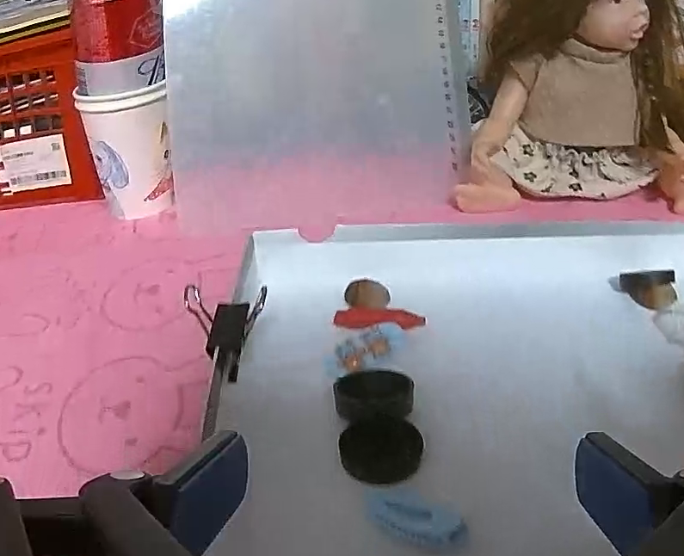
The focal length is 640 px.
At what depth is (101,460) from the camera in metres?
0.26

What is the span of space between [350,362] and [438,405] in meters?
0.04

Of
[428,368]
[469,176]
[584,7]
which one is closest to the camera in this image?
[428,368]

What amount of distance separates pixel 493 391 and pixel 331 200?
221 millimetres

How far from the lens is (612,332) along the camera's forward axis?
32.0 cm

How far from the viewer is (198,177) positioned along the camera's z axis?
17.62 inches

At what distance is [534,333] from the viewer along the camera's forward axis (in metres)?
0.32

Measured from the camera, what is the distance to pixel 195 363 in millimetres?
320

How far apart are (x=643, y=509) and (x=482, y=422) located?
0.567ft

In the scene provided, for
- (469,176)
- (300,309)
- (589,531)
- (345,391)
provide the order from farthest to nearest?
(469,176) → (300,309) → (345,391) → (589,531)

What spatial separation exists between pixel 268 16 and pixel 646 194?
33.0 cm

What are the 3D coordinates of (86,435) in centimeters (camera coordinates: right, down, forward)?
(-12.0, 7.2, 27.5)

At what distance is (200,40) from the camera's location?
437mm

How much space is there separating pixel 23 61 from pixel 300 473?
15.79 inches

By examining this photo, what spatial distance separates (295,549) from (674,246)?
29.6 cm

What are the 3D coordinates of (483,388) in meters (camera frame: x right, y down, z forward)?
(0.065, 0.051, 0.288)

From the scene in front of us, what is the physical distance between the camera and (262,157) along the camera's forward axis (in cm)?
45.6

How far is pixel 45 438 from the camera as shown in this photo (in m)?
0.27

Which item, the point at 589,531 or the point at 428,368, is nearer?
the point at 589,531

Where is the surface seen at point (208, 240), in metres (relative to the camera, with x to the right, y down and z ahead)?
(-0.092, -0.026, 0.438)

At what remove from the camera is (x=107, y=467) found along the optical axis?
258 mm

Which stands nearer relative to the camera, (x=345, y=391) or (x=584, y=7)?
(x=345, y=391)

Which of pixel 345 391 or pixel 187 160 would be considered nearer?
pixel 345 391
